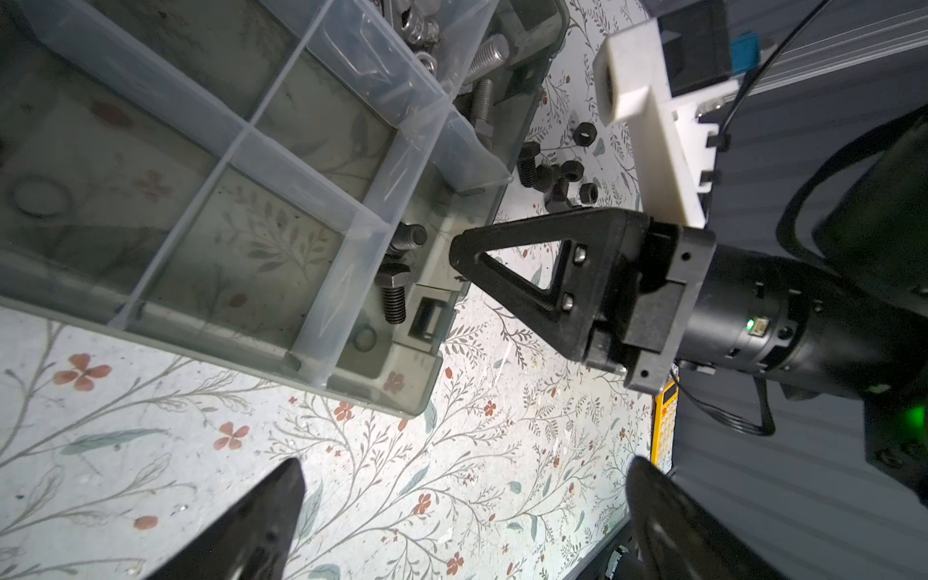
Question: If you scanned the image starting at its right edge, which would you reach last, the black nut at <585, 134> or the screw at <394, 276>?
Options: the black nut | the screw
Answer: the screw

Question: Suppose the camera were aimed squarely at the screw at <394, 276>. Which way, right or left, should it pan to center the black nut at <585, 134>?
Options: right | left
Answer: right

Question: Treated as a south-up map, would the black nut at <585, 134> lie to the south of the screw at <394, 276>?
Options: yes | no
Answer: yes

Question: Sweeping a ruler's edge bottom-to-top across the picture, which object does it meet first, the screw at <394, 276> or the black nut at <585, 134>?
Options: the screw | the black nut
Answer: the screw

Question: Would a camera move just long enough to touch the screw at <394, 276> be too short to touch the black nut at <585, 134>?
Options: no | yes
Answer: yes

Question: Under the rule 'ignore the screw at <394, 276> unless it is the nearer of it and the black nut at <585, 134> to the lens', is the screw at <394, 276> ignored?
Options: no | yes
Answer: no

